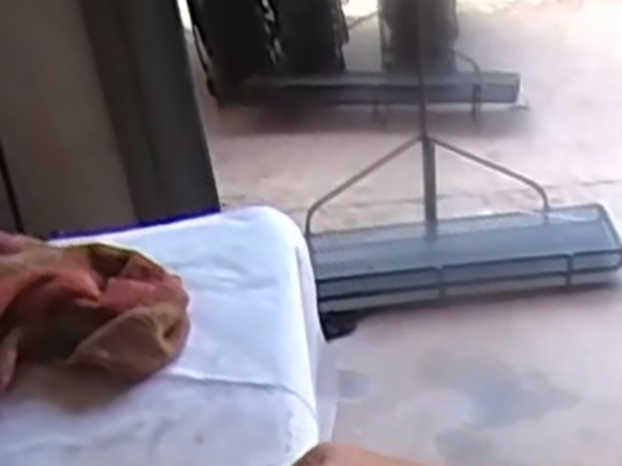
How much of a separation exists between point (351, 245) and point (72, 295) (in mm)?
1182

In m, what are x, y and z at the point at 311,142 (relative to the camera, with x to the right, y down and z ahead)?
(0.007, -0.221, 2.587)

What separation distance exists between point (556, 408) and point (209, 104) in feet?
5.27

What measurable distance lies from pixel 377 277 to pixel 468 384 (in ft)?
0.87

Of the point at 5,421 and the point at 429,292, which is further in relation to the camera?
the point at 429,292

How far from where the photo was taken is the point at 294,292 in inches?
31.73

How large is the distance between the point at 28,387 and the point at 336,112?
2.10m

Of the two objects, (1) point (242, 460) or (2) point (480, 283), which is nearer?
(1) point (242, 460)

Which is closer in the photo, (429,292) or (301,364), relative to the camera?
(301,364)

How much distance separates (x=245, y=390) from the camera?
68.7cm

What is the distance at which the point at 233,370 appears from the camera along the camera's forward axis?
71.2 cm

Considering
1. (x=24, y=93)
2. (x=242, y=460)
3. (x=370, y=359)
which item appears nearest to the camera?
(x=242, y=460)

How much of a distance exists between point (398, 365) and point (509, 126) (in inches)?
39.70

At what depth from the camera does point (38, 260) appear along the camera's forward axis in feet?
2.54

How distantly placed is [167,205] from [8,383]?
102.9cm

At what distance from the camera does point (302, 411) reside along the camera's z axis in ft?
2.23

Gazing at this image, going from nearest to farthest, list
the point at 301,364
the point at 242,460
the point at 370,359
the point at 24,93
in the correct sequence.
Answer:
the point at 242,460, the point at 301,364, the point at 24,93, the point at 370,359

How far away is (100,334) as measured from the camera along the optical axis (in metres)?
0.70

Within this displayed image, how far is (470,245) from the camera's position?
1.85 meters

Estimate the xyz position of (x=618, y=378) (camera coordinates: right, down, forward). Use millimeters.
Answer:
(487, 230, 1546)

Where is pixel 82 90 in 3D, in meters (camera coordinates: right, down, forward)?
(-0.324, -0.202, 1.568)

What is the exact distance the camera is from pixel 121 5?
1.52 meters

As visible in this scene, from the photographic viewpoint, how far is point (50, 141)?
5.190 feet
